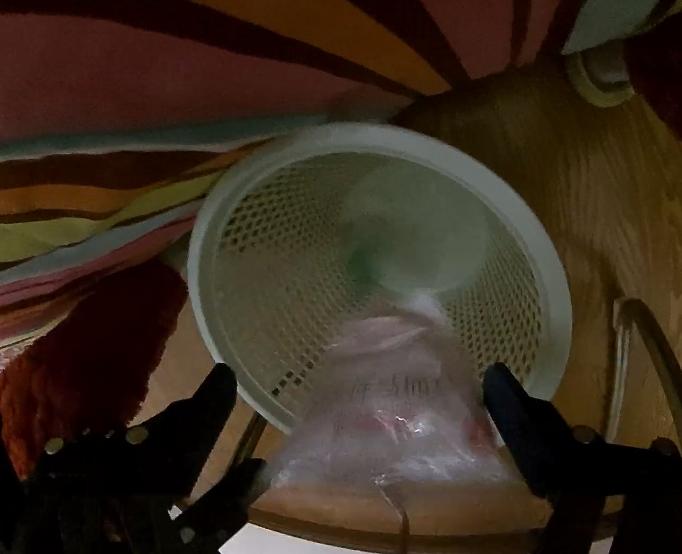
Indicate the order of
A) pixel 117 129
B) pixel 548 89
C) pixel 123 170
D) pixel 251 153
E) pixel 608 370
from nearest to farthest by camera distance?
pixel 117 129 → pixel 123 170 → pixel 251 153 → pixel 548 89 → pixel 608 370

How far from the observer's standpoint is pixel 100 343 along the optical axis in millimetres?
263

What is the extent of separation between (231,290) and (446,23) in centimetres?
23.1

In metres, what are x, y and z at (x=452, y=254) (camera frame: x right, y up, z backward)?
(0.118, 0.024, -0.335)

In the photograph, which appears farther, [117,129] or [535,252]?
[535,252]

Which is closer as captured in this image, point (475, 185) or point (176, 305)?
point (475, 185)

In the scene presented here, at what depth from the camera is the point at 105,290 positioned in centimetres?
29.1

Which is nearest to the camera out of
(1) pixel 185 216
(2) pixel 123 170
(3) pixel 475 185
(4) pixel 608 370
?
(2) pixel 123 170

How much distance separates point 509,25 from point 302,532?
3.658ft

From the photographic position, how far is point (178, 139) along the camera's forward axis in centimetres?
8.8

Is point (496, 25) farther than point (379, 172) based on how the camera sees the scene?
No

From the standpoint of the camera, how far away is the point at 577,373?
388 millimetres

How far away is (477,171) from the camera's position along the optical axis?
0.13 meters

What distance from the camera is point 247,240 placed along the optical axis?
0.25 meters

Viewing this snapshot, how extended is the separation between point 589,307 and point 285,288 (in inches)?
15.12

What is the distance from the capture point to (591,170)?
0.28m

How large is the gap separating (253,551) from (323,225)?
1.04 m

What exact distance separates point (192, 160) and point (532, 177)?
345mm

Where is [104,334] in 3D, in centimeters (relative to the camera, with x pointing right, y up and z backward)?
(-24.4, -5.8, -27.1)

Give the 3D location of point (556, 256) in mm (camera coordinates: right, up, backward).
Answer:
(104, 10, -135)

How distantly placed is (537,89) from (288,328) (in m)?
0.37

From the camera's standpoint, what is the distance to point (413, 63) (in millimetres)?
106

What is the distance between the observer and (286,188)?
0.770ft
